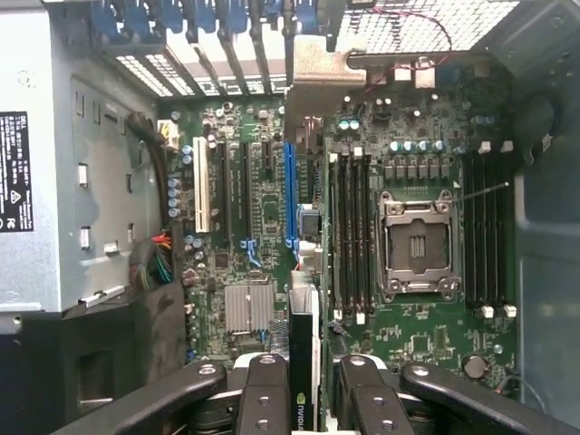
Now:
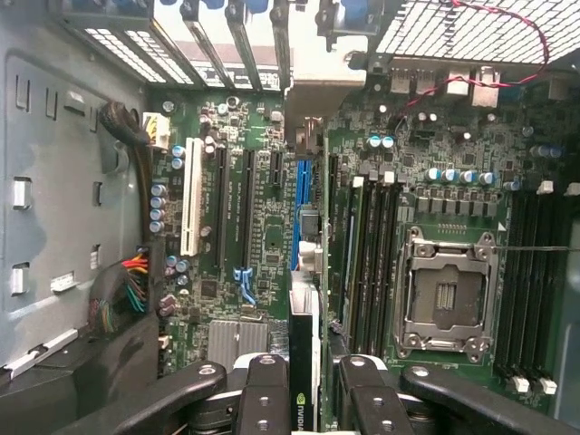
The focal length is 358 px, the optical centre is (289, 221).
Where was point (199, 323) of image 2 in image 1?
[216, 290]
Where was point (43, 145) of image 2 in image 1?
[93, 142]
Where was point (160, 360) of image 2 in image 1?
[187, 323]
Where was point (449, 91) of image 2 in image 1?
[396, 78]
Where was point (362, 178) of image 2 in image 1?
[336, 155]
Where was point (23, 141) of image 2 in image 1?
[82, 138]
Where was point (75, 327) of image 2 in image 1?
[122, 284]
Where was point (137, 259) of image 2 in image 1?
[162, 237]
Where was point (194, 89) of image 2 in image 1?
[195, 99]
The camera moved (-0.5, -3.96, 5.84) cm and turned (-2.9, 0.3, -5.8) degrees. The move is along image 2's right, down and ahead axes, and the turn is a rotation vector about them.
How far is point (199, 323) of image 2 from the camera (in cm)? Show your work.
In image 1: (216, 290)
Lens distortion: small
Corrected for the turn = (216, 290) rotated by (2.9, -0.3, 5.8) degrees = (209, 264)
Shift in y = 264 - 323 = -59 px
Pixels from centre = 264 - 221 = 43 px
Depth = (focal length * move down - pixels from centre * move ahead) / shift = (358 * (-3.96) - 43 * 5.84) / (-59) = (-1417.68 - 251.12) / (-59) = -1668.8 / (-59) = 28.3 cm
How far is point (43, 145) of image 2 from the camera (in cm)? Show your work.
In image 1: (93, 142)
Lens distortion: small
Corrected for the turn = (93, 142) rotated by (2.9, -0.3, 5.8) degrees = (98, 103)
Shift in x = 98 - 43 = 55 px
Pixels from centre = 98 - 289 = -191 px
Depth = (focal length * move right - pixels from centre * move ahead) / shift = (358 * (-0.5) - (-191) * 5.84) / 55 = (-179 - (-1115.44)) / 55 = 936.44 / 55 = 17.0 cm
